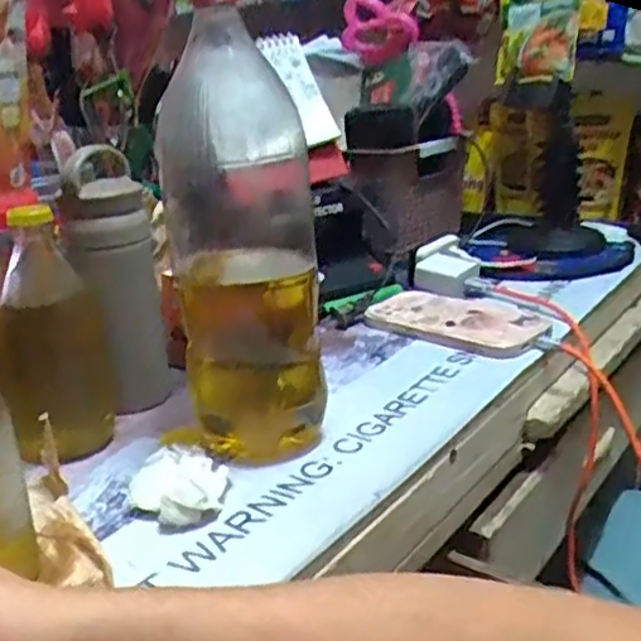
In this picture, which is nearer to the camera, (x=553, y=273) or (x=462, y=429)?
(x=462, y=429)

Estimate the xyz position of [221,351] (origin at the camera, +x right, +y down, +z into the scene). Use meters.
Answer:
(-0.065, 0.020, 0.503)

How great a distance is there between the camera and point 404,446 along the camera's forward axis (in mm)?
521

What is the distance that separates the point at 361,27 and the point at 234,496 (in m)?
0.785

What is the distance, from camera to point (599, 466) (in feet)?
2.500

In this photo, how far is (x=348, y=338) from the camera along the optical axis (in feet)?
2.394

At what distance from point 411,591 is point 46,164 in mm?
537

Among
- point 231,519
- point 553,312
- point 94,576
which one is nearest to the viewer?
point 94,576

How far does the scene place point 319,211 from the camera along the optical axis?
2.624ft

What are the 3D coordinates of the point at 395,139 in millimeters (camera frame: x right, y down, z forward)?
(85, -206, 868)

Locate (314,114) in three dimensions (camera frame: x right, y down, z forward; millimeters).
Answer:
(-6, -228, 843)

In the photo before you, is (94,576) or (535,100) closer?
(94,576)

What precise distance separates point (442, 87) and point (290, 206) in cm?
54.4

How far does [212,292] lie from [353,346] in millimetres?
252

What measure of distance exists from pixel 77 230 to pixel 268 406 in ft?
0.625

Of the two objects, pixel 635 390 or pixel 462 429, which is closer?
pixel 462 429

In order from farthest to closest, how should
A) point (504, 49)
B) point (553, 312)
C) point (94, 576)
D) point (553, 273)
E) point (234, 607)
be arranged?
point (504, 49) > point (553, 273) > point (553, 312) > point (94, 576) > point (234, 607)

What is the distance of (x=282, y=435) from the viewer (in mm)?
523

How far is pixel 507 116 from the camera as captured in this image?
3.537 feet

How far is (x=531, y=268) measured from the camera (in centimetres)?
85.6

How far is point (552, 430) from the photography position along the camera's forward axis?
0.632 metres

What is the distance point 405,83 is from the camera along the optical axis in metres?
1.027

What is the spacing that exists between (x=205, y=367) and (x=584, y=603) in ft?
0.903
